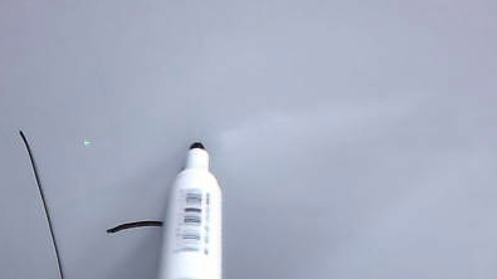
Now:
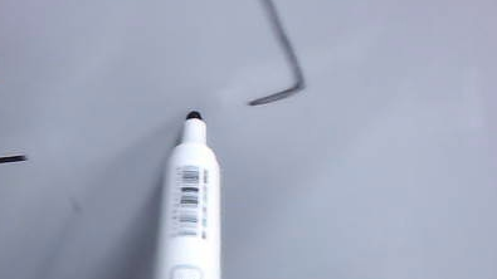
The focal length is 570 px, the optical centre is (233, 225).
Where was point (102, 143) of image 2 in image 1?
out of view
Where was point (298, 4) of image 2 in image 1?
out of view
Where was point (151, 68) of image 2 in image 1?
[338, 239]
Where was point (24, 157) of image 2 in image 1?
out of view
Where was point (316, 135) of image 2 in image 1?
out of view
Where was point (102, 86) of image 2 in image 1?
[283, 246]
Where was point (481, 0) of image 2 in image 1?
out of view
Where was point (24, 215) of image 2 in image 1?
out of view
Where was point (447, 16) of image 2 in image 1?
out of view
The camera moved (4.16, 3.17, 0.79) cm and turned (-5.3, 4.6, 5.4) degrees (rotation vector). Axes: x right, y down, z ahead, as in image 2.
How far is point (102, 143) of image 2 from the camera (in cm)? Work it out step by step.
In image 1: out of view, so can't triangulate
Depth ≈ 18.9 cm
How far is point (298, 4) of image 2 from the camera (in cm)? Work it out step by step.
In image 1: out of view, so can't triangulate
Depth ≈ 14.6 cm
